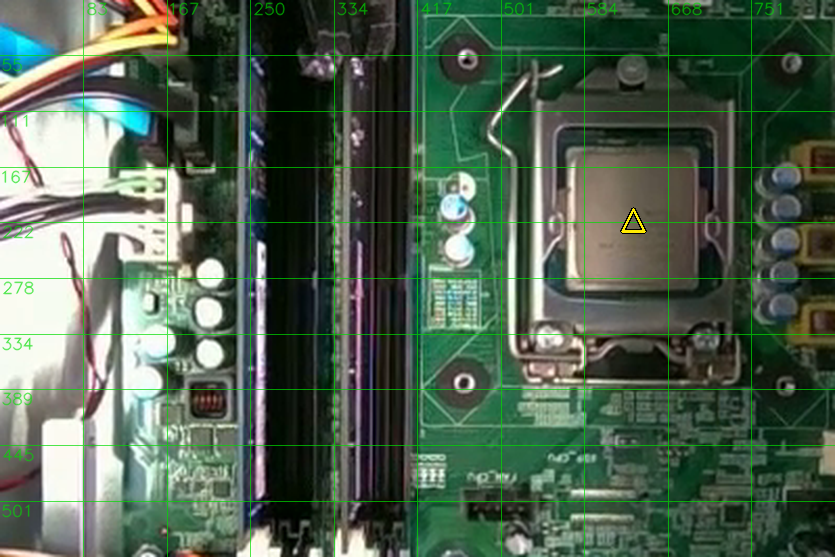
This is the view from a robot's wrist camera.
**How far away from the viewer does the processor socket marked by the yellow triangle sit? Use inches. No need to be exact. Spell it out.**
Seven inches.

